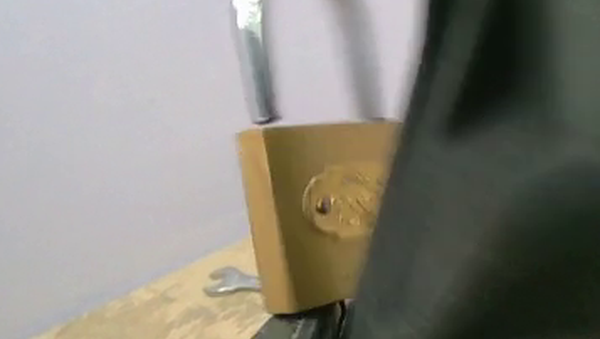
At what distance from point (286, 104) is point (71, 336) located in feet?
0.92

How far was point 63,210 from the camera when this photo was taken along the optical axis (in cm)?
65.9

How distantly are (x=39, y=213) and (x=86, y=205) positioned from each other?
3.8cm

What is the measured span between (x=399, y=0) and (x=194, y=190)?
0.838 feet

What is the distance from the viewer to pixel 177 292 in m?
0.67

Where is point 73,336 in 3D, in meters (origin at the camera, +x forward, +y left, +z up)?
(0.667, 0.197, -0.148)

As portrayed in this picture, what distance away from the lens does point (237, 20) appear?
2.068 feet

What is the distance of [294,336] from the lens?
109 mm

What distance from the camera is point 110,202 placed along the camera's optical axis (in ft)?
2.19

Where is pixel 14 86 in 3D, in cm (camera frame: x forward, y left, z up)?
(61.0, 22.4, 6.6)

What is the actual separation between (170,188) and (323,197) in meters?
0.57

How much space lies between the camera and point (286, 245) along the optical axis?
0.12m

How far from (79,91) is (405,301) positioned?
0.59 meters

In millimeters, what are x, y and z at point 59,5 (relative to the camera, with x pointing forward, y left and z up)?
(594, 184, 127)

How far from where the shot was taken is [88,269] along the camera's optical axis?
2.248ft

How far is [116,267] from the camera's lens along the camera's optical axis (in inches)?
27.24

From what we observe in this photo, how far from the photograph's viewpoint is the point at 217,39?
2.076 ft
